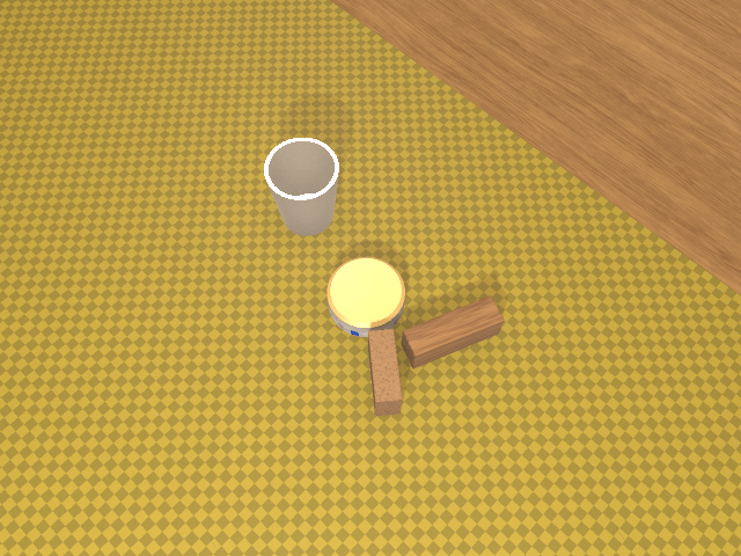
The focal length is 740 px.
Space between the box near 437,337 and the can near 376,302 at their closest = 2.0 cm
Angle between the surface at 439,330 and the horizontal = 0 deg
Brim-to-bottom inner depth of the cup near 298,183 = 9.3 cm
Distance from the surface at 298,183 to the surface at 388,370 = 26.3 cm
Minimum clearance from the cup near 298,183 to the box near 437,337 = 16.2 cm
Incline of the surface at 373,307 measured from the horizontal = 0 deg
